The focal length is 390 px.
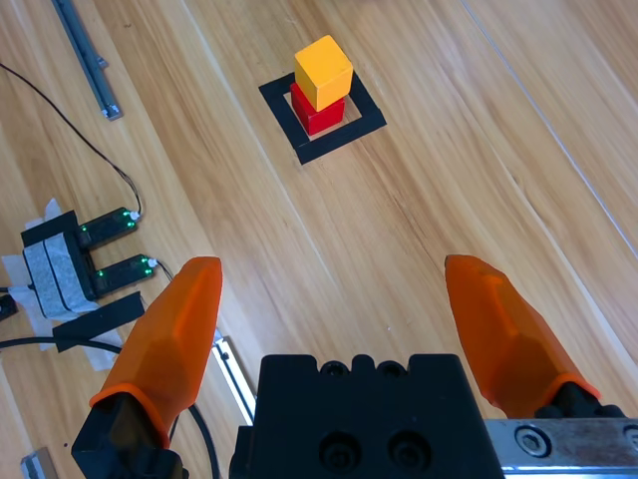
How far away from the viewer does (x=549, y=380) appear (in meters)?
0.092

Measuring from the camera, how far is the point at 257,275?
38.4cm

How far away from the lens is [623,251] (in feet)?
1.290

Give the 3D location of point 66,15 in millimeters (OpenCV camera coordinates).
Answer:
(-273, -251, 418)

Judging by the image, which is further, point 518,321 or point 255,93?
point 255,93

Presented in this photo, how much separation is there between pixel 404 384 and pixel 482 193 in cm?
37.0

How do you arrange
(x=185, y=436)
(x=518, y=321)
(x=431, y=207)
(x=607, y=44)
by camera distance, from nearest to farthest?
1. (x=518, y=321)
2. (x=185, y=436)
3. (x=431, y=207)
4. (x=607, y=44)

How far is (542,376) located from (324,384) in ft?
0.187

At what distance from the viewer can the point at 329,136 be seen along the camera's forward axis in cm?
41.2

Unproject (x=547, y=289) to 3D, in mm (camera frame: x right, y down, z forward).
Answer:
(228, 42, 386)

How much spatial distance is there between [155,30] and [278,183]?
0.229 meters

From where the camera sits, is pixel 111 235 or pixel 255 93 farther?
pixel 255 93

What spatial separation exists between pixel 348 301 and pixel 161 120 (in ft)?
0.895

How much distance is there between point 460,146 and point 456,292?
1.046 feet

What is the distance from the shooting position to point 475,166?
0.408 meters

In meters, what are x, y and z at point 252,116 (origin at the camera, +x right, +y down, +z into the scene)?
(-0.070, -0.140, 0.415)

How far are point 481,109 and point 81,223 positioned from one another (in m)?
0.436

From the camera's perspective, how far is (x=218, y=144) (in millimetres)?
409

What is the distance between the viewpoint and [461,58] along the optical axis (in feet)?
1.414

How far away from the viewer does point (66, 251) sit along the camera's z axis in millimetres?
365

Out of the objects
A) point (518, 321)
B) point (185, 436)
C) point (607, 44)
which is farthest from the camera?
point (607, 44)

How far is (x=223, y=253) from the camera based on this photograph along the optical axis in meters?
0.388
